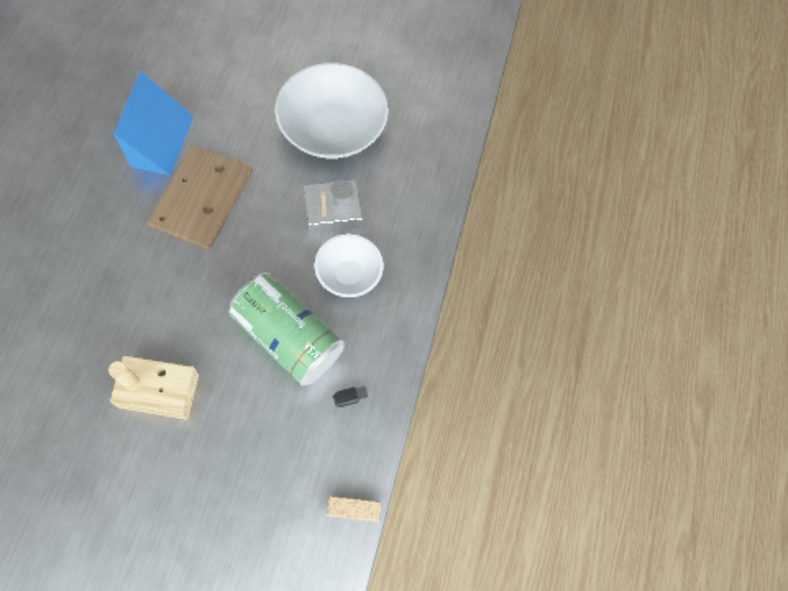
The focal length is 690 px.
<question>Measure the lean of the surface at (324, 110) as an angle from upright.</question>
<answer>90 deg</answer>
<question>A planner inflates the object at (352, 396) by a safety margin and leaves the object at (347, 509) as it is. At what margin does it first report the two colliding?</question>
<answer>9.7 cm</answer>
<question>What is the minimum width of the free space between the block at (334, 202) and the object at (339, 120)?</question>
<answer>2.9 cm</answer>
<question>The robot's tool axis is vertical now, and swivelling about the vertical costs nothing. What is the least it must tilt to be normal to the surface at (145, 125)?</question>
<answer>54 deg</answer>
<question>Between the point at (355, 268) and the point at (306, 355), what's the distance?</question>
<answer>14.9 cm</answer>
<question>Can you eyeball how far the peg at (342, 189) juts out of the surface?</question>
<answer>2.0 cm</answer>
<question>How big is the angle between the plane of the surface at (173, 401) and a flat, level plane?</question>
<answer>1 deg</answer>
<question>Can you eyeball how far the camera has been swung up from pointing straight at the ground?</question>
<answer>22 deg</answer>
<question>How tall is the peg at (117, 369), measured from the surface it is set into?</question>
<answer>5.7 cm</answer>
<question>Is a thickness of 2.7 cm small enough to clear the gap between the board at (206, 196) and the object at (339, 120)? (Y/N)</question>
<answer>Y</answer>
